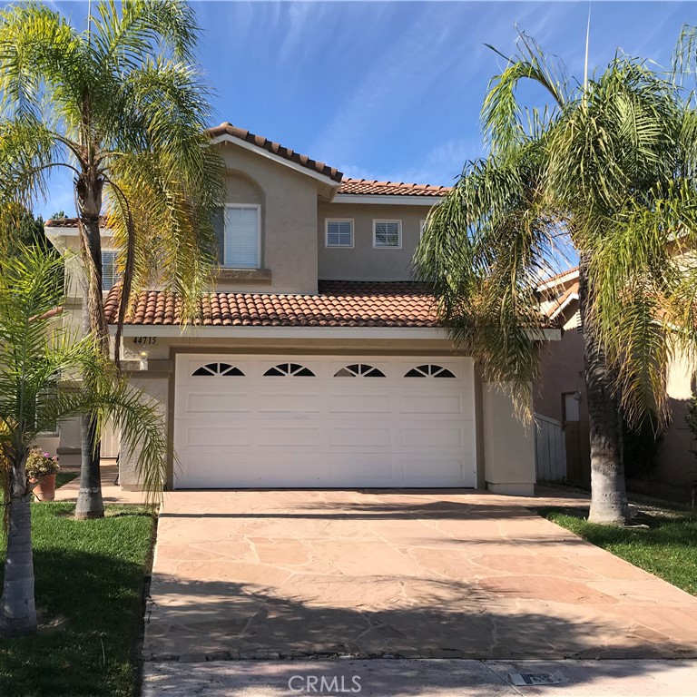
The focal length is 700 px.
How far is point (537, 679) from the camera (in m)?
5.094
